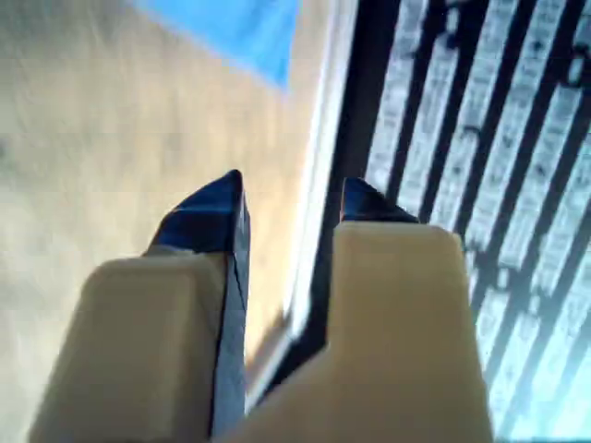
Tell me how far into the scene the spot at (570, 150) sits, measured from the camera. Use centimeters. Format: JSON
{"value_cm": 51}

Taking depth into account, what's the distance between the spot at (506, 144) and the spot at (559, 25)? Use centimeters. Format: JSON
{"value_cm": 13}

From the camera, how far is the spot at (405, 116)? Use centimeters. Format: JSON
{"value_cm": 55}

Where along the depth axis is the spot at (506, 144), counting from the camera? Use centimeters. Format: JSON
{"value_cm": 53}

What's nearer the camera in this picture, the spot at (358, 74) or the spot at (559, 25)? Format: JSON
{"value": "spot at (559, 25)"}

